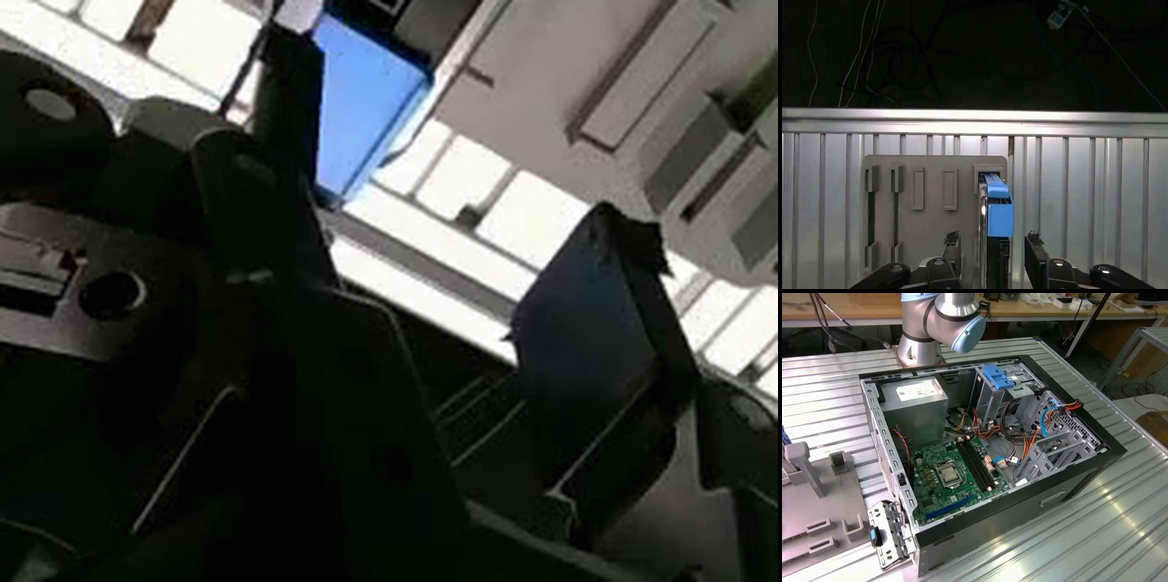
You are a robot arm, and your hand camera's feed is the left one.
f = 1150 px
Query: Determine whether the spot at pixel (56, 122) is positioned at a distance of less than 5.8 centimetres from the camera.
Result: No.
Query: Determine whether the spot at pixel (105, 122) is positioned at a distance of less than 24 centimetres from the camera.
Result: Yes.
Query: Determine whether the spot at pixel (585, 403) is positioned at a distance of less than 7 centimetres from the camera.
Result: No.
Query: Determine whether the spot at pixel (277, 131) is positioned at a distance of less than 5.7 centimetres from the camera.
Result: No.
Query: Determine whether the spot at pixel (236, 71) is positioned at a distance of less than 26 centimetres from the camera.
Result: No.
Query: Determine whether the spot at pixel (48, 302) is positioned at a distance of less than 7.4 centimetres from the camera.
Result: No.
